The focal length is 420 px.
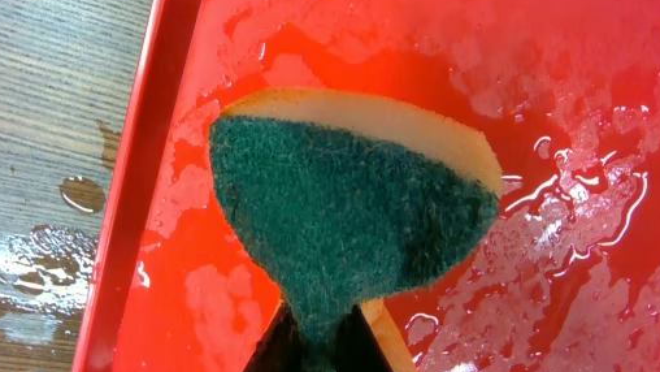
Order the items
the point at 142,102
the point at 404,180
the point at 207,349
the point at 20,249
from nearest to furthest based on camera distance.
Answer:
1. the point at 404,180
2. the point at 142,102
3. the point at 20,249
4. the point at 207,349

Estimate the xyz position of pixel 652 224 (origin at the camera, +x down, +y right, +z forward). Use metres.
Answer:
(0.020, 0.166, 0.219)

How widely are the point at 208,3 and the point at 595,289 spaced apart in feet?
0.771

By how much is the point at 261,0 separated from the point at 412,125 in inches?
4.33

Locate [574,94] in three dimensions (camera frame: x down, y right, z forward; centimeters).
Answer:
(-4.2, 11.2, 19.3)

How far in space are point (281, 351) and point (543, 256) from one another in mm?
186

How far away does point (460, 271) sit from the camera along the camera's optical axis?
0.211 meters

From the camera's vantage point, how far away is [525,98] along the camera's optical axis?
0.190 meters

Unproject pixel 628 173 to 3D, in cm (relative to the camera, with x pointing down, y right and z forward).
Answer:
(-0.6, 14.7, 20.8)

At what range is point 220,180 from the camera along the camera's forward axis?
3.39 inches

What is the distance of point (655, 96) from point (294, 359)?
21.7 centimetres

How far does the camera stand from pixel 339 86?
17.8 cm

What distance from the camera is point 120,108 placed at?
0.170m

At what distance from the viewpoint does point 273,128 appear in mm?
79

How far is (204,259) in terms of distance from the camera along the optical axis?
0.626 ft

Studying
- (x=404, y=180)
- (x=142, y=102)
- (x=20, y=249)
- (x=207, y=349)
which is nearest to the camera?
(x=404, y=180)

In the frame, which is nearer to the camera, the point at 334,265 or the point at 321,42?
the point at 334,265

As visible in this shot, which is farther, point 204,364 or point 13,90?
point 204,364

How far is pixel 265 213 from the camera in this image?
0.263 feet

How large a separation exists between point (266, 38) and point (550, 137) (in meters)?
0.137

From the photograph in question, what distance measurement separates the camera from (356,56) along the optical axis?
0.175 m

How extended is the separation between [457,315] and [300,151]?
0.173m

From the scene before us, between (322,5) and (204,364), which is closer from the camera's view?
(322,5)
